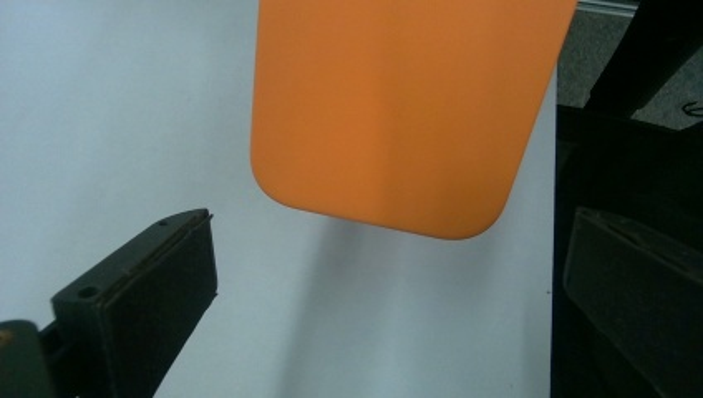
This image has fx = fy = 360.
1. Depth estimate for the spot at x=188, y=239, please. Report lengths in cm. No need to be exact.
8
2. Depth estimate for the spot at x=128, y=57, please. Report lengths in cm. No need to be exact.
21
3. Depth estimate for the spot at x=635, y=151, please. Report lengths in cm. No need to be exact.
27
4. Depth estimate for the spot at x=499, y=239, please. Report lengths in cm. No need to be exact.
17
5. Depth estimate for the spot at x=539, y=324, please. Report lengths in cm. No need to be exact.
15
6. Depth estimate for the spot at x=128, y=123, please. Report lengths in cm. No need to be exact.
19
